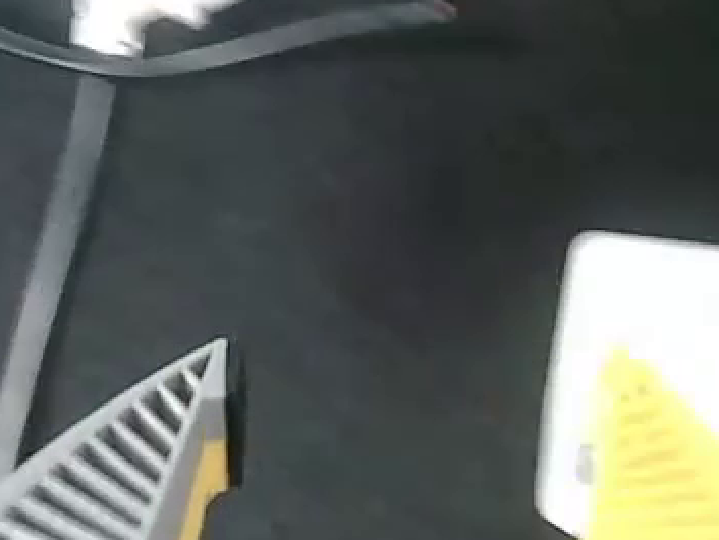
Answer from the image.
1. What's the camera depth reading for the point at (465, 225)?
175 millimetres.
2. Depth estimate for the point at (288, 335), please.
180 millimetres.
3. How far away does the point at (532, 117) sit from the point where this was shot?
174 millimetres.
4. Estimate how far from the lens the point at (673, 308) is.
164 millimetres.
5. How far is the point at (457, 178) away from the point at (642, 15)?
44 millimetres.
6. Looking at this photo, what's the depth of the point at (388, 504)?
176 millimetres.
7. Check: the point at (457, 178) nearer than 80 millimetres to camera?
No.
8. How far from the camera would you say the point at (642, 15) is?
171 millimetres.
